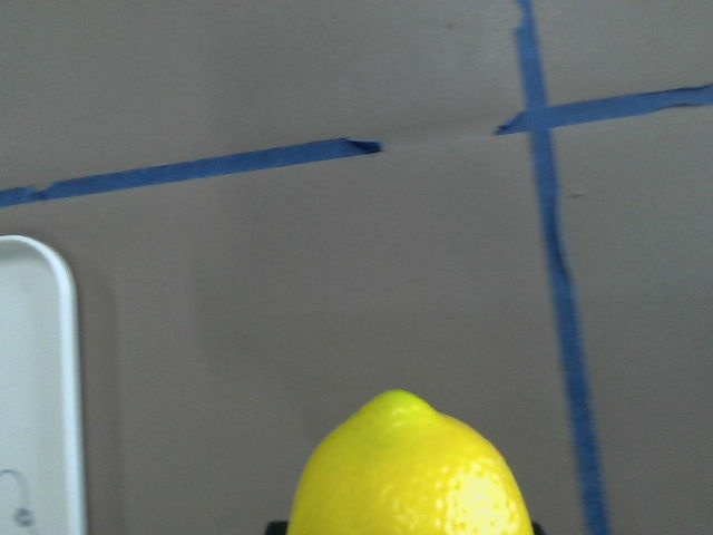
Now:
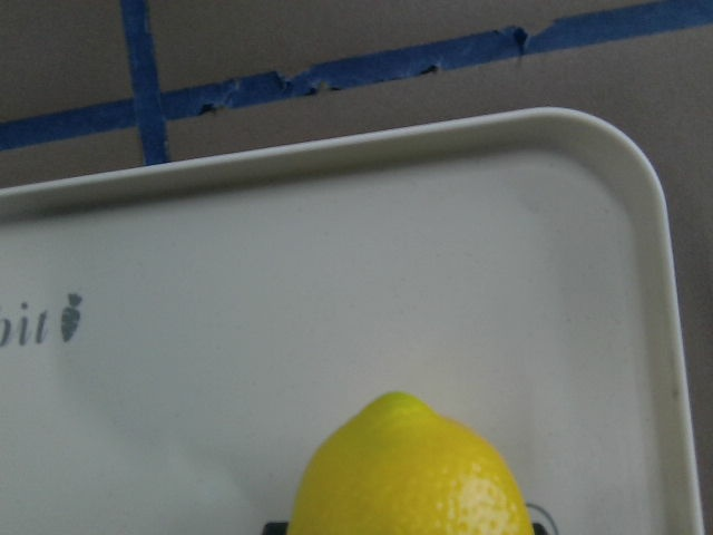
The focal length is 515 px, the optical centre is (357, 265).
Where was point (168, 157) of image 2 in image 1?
out of view
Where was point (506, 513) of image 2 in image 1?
moved
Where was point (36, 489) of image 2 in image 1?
out of view
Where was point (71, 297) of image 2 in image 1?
out of view
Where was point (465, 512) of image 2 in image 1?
moved
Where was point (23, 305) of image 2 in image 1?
out of view
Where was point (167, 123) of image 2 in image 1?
out of view
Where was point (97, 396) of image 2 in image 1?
out of view
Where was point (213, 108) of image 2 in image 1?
out of view
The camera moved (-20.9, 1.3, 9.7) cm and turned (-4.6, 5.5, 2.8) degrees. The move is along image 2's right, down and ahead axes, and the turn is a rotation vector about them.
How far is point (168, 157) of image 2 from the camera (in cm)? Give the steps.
Match in image 1: out of view, so can't triangulate
Estimated depth ≈ 17.7 cm
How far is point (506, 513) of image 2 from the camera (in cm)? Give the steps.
Match in image 1: it moved, so can't triangulate
Estimated depth ≈ 11.6 cm
